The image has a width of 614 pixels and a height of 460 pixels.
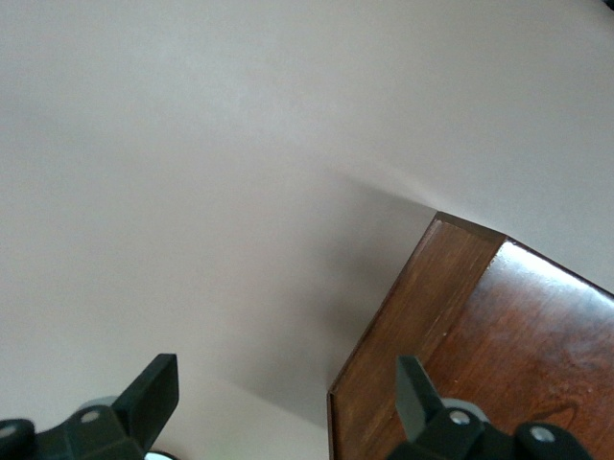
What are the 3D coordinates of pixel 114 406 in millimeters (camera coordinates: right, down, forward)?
(-62, 55, 116)

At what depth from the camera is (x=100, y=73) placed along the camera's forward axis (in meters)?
0.536

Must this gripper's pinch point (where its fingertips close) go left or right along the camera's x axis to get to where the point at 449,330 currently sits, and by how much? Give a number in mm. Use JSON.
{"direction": "right", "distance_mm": 149}

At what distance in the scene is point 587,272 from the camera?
57.2cm

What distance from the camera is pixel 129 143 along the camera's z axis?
0.553m

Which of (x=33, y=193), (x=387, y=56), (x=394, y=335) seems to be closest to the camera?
(x=394, y=335)

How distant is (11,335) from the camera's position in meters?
0.611

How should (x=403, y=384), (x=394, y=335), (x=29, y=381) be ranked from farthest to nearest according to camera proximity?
(x=29, y=381) → (x=394, y=335) → (x=403, y=384)

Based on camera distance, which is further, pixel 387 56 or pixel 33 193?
pixel 33 193

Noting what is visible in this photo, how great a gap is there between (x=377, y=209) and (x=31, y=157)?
53.1cm

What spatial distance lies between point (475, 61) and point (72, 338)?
0.759 meters

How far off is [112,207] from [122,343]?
0.739 feet

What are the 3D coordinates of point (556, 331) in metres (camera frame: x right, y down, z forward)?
(0.245, 0.096, 0.365)

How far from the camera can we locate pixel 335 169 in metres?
0.553

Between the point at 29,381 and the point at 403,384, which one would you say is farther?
the point at 29,381

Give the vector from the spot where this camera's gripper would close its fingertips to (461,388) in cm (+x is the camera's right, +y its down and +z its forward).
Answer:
(16.5, 9.6, 21.3)

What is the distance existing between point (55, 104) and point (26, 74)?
0.056 m

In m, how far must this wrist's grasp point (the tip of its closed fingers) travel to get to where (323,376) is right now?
0.478

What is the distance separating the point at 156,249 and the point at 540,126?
605 millimetres

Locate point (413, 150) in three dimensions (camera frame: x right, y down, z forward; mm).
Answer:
(153, -123, 546)

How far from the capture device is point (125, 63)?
1.750 ft

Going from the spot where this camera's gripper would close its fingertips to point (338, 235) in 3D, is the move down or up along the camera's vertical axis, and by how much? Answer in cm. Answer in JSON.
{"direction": "up", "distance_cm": 6.1}

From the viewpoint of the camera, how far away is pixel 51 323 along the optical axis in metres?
0.605

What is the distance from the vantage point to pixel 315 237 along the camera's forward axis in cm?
57.1

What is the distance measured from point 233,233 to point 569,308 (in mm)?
434

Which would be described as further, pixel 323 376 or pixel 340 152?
pixel 323 376

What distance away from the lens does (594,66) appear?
522 mm
